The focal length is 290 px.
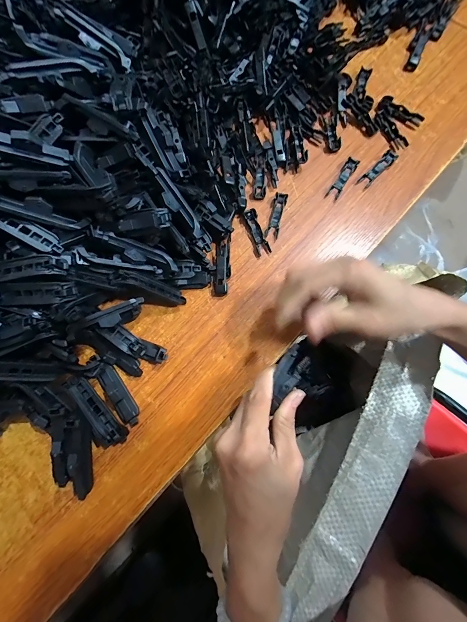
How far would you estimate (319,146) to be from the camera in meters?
0.34

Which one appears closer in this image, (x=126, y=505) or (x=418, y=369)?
(x=126, y=505)

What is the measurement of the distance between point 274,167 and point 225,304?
6.56 inches

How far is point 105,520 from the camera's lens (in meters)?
0.26

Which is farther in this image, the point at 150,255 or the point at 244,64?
the point at 244,64

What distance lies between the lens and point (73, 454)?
0.26 meters

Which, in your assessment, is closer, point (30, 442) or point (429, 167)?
point (30, 442)

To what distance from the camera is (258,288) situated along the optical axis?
12.11 inches

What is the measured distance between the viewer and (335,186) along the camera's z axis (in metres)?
0.33

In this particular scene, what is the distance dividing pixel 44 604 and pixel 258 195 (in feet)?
1.43

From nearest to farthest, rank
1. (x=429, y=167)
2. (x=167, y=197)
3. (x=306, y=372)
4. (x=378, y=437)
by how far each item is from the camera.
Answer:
(x=167, y=197)
(x=378, y=437)
(x=429, y=167)
(x=306, y=372)

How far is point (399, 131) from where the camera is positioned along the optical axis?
1.119 ft

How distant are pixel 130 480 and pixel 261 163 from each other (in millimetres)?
361

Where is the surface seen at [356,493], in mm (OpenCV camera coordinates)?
(121, 179, 284)

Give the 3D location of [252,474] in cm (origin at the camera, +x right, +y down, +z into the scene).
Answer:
(1.3, 10.7, 19.0)

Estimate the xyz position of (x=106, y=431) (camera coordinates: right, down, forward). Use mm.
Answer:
(-116, 110, 266)

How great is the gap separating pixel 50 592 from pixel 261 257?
363 mm

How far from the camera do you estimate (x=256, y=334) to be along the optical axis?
296mm

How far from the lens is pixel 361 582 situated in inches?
10.62

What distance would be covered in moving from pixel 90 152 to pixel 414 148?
1.158 feet

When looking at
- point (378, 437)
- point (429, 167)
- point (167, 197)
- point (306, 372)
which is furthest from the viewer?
point (306, 372)

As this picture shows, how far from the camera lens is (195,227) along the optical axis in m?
0.27
